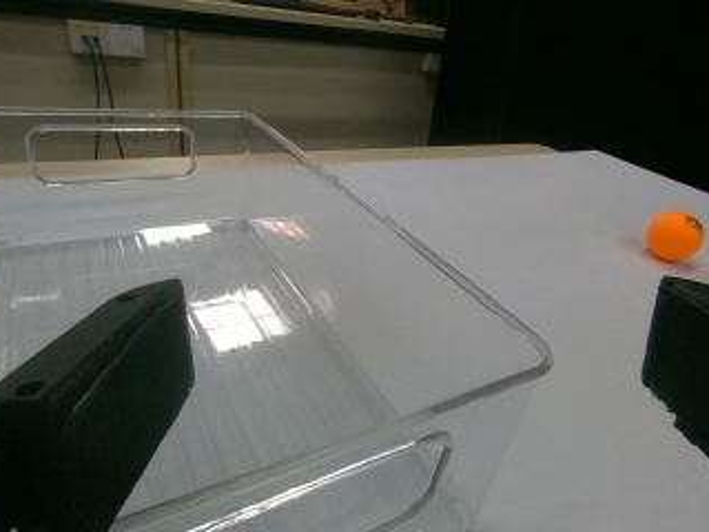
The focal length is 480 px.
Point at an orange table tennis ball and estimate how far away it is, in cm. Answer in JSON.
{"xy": [676, 229], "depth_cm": 37.1}
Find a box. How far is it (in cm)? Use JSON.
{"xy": [368, 366], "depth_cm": 21.8}
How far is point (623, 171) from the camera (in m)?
0.617
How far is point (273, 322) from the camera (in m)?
0.250
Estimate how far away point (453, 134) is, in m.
1.537
